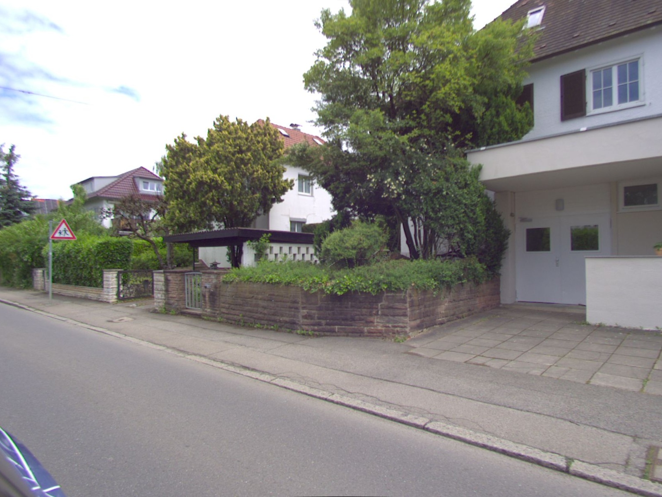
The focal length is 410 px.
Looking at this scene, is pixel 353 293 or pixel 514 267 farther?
pixel 514 267

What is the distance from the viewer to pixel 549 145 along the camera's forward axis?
26.8 ft

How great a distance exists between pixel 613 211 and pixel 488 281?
3.13m

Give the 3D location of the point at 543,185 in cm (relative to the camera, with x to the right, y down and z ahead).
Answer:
(520, -150, 995)

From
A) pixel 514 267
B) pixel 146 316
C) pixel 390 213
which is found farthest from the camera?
pixel 390 213

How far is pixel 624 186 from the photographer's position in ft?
29.7

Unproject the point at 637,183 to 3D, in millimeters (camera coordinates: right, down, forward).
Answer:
(6809, -1401, 8925)

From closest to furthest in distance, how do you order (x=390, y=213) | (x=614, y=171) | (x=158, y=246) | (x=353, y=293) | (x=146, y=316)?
(x=353, y=293) → (x=614, y=171) → (x=146, y=316) → (x=390, y=213) → (x=158, y=246)

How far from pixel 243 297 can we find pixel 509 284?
21.5 ft

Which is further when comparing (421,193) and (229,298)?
(229,298)

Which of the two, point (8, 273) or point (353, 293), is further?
point (8, 273)

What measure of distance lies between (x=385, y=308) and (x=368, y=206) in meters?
5.23

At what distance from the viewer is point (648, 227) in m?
8.67

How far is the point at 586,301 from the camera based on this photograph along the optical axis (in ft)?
31.3

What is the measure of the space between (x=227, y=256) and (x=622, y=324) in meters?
17.3

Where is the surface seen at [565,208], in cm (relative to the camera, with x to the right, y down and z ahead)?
(572, -94, 985)

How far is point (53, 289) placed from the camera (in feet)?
64.1

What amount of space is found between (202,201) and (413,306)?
12687 mm

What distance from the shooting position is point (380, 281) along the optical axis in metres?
7.39

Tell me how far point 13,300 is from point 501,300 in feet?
61.9

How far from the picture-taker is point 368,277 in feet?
25.0

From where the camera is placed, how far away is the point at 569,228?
9.78 metres

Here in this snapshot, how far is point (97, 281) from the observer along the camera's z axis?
15.9m
